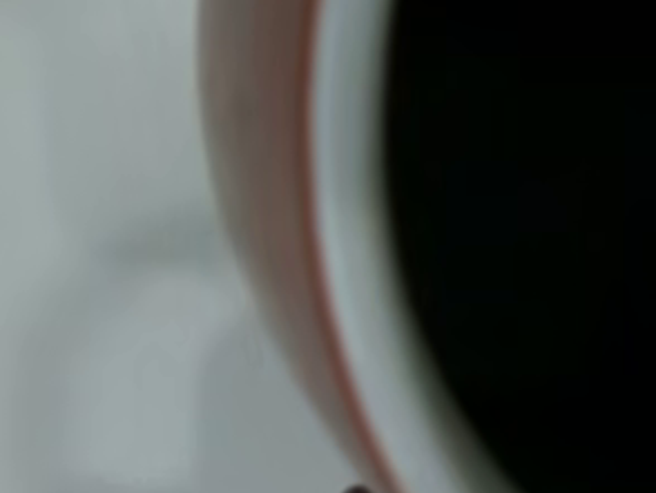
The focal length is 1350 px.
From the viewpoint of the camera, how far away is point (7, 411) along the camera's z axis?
17.4 cm

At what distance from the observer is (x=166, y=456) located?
0.177m

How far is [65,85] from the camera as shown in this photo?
0.545 ft

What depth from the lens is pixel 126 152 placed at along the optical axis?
16.8 cm

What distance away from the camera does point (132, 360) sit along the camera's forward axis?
17.4cm

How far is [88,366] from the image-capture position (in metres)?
0.174

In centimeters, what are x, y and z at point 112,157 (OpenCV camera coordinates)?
(-2.7, -1.1, 16.8)

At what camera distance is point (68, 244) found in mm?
170

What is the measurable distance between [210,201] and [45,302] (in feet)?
0.081

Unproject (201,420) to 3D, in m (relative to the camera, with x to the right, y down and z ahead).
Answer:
(-0.016, 0.023, 0.176)

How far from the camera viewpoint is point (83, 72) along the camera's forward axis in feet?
0.545

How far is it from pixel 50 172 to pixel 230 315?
29 millimetres

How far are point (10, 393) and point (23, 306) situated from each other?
0.012 meters

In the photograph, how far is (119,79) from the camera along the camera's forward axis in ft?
0.547

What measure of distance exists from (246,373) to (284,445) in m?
0.011

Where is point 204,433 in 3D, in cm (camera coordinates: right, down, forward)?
(-1.6, 2.4, 17.7)
